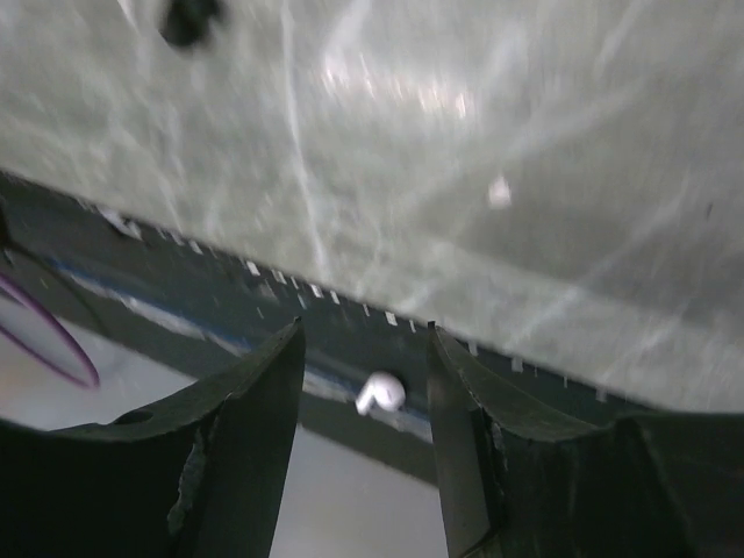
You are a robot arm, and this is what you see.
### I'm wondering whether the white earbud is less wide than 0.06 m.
Yep.

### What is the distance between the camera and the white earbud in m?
0.242 m.

